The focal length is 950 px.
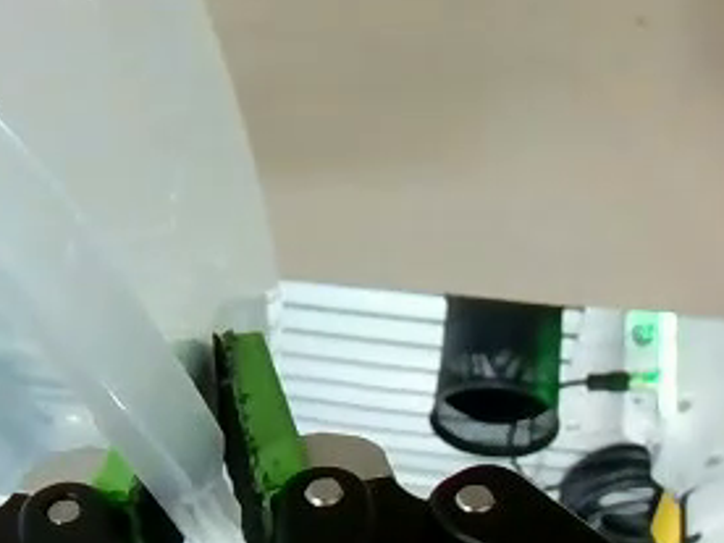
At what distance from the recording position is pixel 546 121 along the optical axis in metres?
0.340

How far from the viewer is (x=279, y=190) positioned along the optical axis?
38.6cm

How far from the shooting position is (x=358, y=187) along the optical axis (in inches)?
14.90

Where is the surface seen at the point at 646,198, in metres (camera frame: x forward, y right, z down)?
(0.361, 0.111, -0.026)

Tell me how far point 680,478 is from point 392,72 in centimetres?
32.1

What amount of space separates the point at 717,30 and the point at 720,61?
0.013 meters

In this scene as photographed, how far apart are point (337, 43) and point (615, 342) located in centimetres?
35.1

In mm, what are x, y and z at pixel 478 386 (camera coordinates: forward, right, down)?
(589, 73, 72)

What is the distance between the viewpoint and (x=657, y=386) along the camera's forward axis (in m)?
0.575

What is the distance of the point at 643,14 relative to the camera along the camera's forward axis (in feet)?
0.984

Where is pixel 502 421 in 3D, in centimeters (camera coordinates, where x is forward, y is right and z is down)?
(59.3, 8.9, 9.4)

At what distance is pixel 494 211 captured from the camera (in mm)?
377

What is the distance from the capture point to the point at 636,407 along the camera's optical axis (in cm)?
61.0

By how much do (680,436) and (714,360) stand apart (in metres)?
0.048

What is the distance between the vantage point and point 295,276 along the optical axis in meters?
0.425

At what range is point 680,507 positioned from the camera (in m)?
0.513
